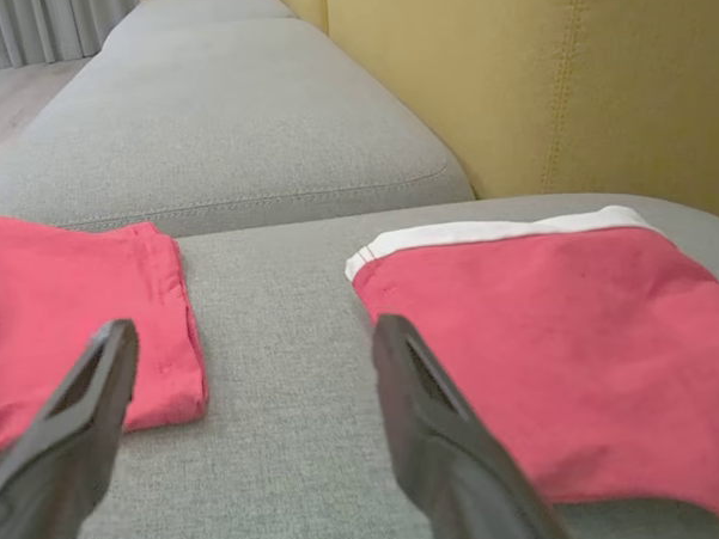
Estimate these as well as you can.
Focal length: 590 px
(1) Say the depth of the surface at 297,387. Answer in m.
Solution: 0.251 metres from the camera.
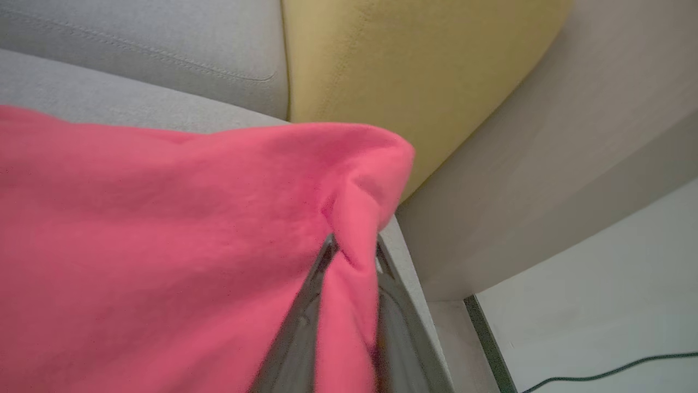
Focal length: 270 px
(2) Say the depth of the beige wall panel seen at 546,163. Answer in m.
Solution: 0.404 metres from the camera.
